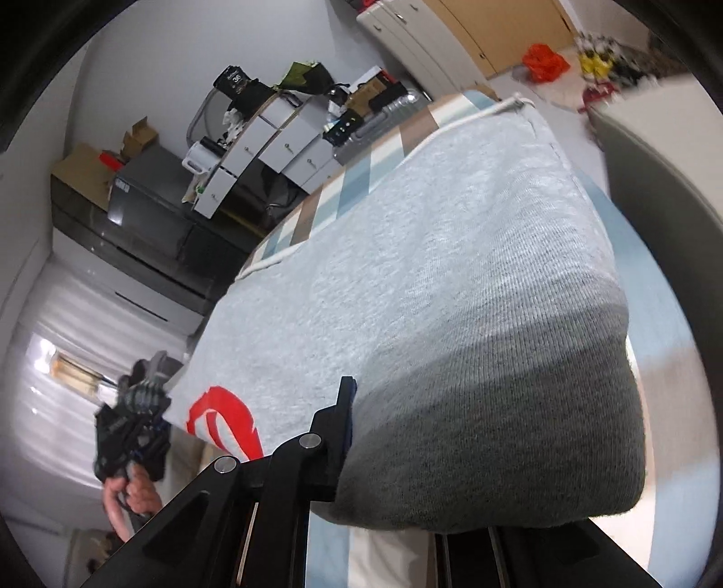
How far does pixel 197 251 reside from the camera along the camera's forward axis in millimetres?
1680

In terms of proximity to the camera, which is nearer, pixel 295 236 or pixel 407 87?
pixel 295 236

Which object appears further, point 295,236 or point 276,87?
point 276,87

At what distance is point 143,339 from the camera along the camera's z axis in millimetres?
2441

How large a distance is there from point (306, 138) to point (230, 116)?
18.56 inches

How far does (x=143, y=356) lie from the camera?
7.922 feet

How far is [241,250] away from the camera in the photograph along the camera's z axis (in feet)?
5.53

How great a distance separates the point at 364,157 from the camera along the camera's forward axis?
0.41 metres

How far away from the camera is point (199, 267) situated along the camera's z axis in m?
1.81

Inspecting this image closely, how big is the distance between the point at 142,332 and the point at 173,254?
5.062 ft

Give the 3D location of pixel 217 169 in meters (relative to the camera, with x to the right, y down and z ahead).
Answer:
(-0.814, -0.771, 1.166)

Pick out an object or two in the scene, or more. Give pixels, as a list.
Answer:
- white cord [475,116]
- grey sweatshirt [429,281]
- orange bag [545,61]

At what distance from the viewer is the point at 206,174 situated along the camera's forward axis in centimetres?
119.3

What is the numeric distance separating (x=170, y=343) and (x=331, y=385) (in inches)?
137.12

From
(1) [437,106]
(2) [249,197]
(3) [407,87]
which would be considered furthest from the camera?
(2) [249,197]

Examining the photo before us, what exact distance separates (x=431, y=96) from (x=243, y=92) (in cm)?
86.4

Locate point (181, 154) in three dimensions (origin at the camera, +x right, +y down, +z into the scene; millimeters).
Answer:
(-1375, -1160, 1420)

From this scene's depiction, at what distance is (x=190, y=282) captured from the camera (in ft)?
6.93
